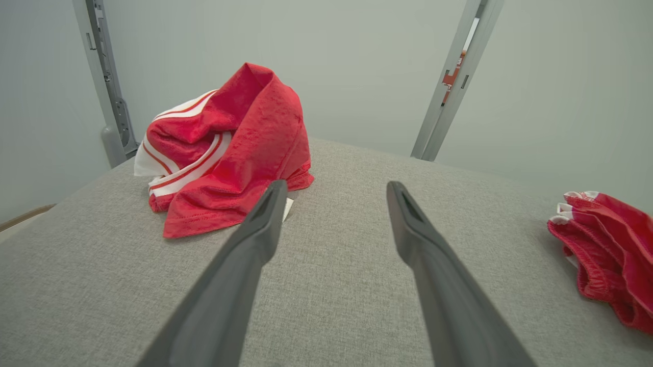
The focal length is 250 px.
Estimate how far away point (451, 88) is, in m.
0.666
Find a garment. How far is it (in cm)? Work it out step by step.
Location: (232, 152)
Endpoints: (149, 193), (301, 111)
Span in the image = sqrt((301 - 149)^2 + (193 - 111)^2) = 173 px
Physical span ≈ 16.8 cm
Distance = focal length * physical span / span in the image = 250 * 16.8 / 173 = 24.3 cm
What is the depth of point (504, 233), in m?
0.298
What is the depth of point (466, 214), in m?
0.320
